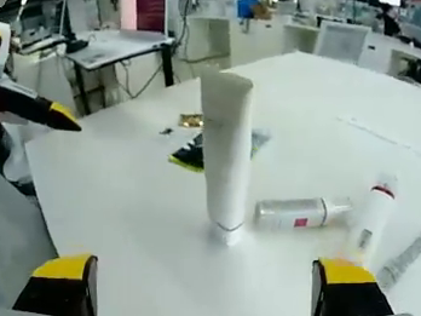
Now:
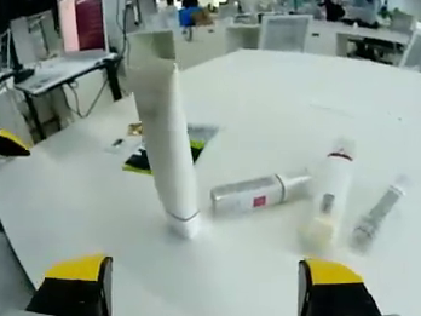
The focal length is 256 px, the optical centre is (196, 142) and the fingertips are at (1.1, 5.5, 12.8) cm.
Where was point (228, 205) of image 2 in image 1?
[270, 220]
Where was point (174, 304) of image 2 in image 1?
[203, 309]
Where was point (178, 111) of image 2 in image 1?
[245, 130]
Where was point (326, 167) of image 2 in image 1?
[368, 200]
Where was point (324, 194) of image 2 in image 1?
[363, 229]
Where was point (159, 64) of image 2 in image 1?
[233, 81]
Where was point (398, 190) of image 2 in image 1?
out of view
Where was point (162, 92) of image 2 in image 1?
[233, 109]
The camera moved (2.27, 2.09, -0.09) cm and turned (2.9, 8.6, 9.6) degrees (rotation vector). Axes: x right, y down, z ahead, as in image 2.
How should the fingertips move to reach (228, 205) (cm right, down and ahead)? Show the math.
Match in image 1: (270, 220)
Lens distortion: too large to triangulate
Estimated depth ≈ 28.1 cm
Right of the camera ≈ 3.6 cm
Down from the camera ≈ 7.1 cm
From the fingertips = (right, down, depth) − fingertips = (3.6, 7.1, 28.1) − (1.1, 5.5, 12.8) = (2.5, 1.6, 15.3) cm
Would the fingertips close on that exact spot? no
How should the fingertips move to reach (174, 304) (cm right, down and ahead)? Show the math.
Match in image 1: (203, 309)
Lens distortion: too large to triangulate
Estimated depth ≈ 19.8 cm
Right of the camera ≈ -2.0 cm
Down from the camera ≈ 14.7 cm
From the fingertips = (right, down, depth) − fingertips = (-2.0, 14.7, 19.8) − (1.1, 5.5, 12.8) = (-3.1, 9.2, 7.0) cm
Would the fingertips close on that exact spot? no
